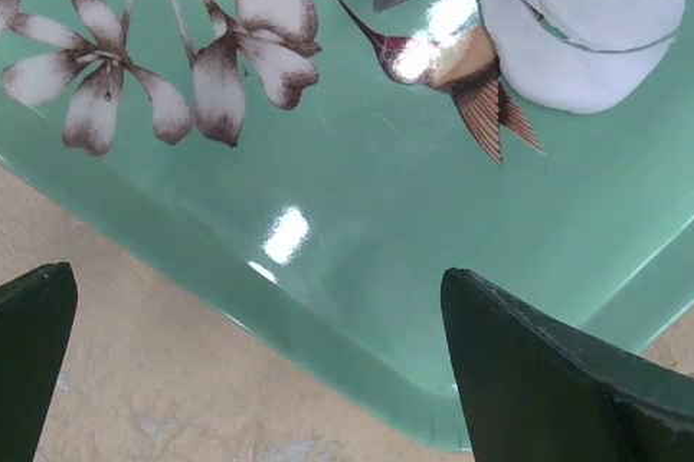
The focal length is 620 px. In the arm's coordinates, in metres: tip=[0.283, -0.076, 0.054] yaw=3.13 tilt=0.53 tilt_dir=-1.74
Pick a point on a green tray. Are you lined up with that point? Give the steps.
Green tray: pixel (311, 225)
Spot straight below the gripper: (247, 216)
Offset right in the picture ≈ 0.020 m
Offset up in the picture ≈ -0.004 m
Picture right, in the arm's axes = (cos(yaw), sin(yaw)) = (cos(3.13), sin(3.13)) = (-1.000, 0.012)
Picture up, in the arm's axes = (-sin(yaw), cos(yaw)) = (-0.012, -1.000)
Move = offset right × picture right + offset up × picture up = 0.020 × (-1.000, 0.012) + (-0.004) × (-0.012, -1.000) = (-0.020, 0.004) m
Target = tip + move = (0.283, -0.076) + (-0.020, 0.004) = (0.263, -0.072) m
Distance to move = √((-0.020)² + 0.004²) = 0.02040 m
Lined up (within 0.02 m)? 0.02040 ≥ 0.02, so no
